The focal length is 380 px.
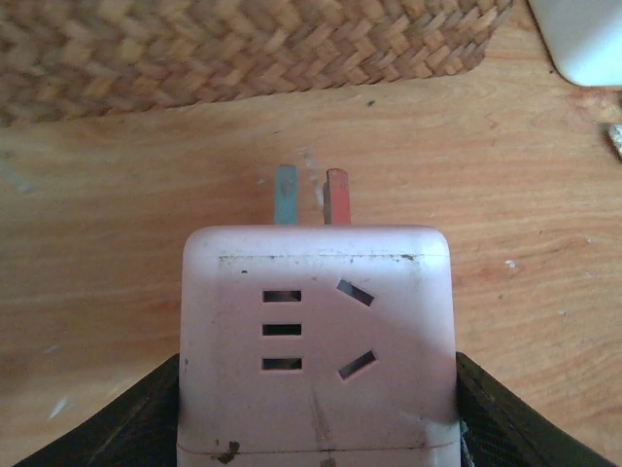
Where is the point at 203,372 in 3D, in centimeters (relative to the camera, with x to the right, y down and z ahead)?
(-2.1, 2.5, 7.0)

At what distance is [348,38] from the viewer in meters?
0.17

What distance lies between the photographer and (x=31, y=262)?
0.16 meters

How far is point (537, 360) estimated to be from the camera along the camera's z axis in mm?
188

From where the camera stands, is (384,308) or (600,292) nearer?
(384,308)

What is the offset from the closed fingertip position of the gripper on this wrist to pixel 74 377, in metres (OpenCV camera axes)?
(-0.097, 0.022, 0.053)

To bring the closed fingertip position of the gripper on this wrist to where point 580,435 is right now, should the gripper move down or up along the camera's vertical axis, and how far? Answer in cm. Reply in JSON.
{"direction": "down", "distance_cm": 6.1}

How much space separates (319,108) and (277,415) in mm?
175

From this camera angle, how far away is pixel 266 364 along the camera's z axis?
7.1cm

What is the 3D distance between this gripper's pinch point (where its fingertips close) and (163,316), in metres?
0.09

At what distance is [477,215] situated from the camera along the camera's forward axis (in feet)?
0.68

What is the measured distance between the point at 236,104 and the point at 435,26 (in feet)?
0.35

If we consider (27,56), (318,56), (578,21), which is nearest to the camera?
(27,56)

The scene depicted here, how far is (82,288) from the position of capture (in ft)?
0.52

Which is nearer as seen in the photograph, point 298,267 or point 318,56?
point 298,267

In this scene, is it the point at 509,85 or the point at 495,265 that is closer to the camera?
the point at 495,265

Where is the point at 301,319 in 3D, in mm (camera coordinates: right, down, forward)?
(-3, 15, 72)

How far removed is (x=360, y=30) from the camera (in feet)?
0.55

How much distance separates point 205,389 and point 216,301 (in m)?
0.02

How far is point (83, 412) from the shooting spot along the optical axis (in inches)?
5.71

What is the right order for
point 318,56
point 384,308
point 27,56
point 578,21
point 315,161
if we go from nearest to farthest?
point 384,308, point 27,56, point 318,56, point 315,161, point 578,21

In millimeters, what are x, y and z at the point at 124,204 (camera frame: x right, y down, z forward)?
(-89, -15, 173)

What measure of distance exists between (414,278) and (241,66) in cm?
13.9

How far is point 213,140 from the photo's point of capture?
7.53 inches

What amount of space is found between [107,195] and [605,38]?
287mm

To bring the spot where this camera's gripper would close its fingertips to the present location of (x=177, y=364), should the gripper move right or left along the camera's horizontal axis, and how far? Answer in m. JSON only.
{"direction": "left", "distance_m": 0.030}

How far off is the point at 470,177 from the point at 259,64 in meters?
0.13
